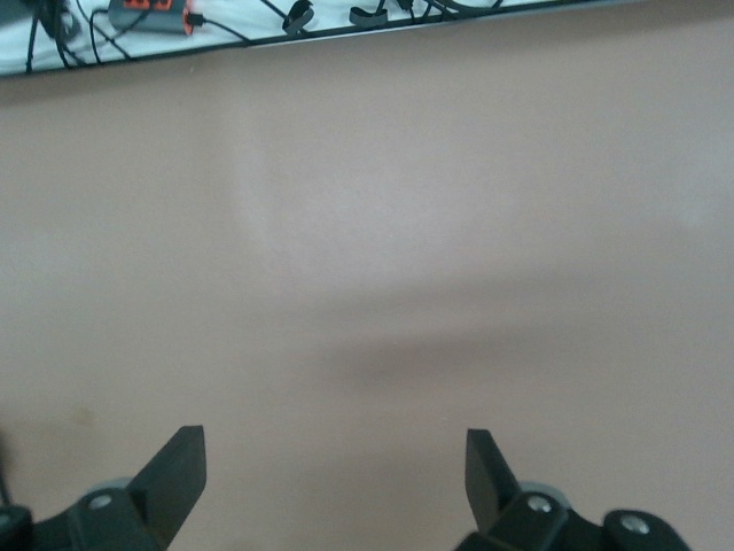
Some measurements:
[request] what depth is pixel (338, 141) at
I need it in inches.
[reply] 22.1 in
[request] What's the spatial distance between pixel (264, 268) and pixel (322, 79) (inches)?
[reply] 9.8 in
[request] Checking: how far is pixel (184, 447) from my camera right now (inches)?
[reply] 5.2 in
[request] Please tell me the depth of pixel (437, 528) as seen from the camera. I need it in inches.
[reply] 23.5 in
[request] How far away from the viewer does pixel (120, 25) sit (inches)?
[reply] 21.4 in
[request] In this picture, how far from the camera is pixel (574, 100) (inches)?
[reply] 21.6 in
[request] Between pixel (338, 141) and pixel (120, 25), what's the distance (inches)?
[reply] 12.0 in
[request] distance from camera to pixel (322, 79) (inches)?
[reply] 21.9 in
